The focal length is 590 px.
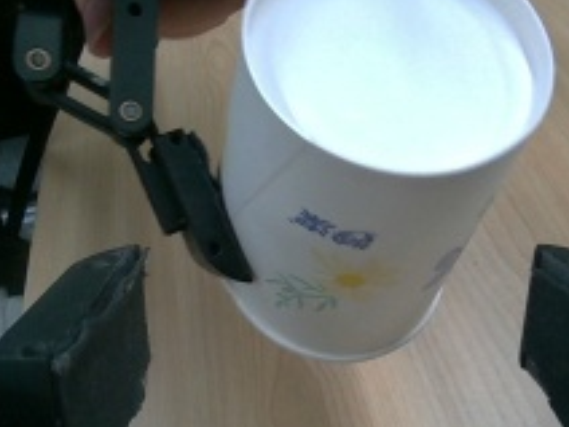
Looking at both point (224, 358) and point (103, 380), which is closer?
point (103, 380)

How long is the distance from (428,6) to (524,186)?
0.695 feet

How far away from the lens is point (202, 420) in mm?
238

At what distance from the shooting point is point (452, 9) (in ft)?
0.369

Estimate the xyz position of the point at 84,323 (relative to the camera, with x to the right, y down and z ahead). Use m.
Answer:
(-0.025, 0.014, 0.072)

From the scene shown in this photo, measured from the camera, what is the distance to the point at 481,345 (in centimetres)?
24.2

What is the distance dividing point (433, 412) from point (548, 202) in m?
0.129

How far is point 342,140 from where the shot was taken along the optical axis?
10.1 cm

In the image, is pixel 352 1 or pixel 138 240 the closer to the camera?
pixel 352 1

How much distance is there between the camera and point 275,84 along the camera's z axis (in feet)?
0.340

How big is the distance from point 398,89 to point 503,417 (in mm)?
164

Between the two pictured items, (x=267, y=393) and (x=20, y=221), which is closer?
(x=267, y=393)

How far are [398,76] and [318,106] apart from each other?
1.6cm

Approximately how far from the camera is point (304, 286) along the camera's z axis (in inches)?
5.05

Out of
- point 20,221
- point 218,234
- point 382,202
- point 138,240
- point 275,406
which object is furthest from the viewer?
point 20,221

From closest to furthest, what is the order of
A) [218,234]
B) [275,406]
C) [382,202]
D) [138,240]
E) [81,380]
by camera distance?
[81,380] < [382,202] < [218,234] < [275,406] < [138,240]

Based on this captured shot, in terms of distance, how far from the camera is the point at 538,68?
10.7 cm

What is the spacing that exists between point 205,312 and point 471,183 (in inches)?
7.67

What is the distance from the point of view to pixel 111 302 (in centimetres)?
8.0

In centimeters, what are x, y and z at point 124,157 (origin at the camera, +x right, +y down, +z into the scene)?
(-10.0, -3.5, 36.8)

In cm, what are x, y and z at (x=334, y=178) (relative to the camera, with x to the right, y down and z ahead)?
(0.9, -0.6, 10.1)

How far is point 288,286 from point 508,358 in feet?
0.476

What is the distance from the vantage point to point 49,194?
354mm
